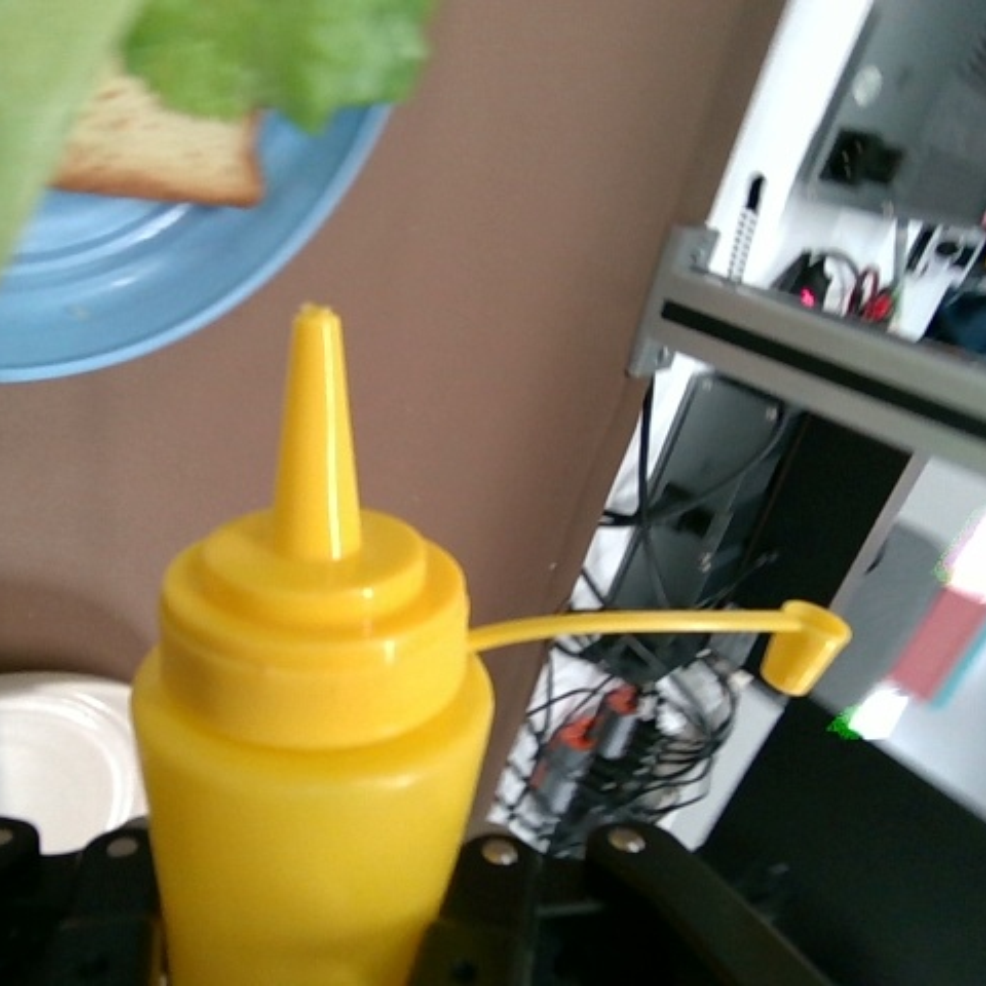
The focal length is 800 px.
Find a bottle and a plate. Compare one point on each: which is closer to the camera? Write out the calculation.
Bottle: pixel (313, 693), depth ≈ 8.4 cm
Plate: pixel (111, 278), depth ≈ 19.7 cm
Depths: 8.4 < 19.7
Closer: bottle
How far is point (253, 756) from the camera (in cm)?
8.6
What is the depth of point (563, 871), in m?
0.112
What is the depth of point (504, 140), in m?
0.294
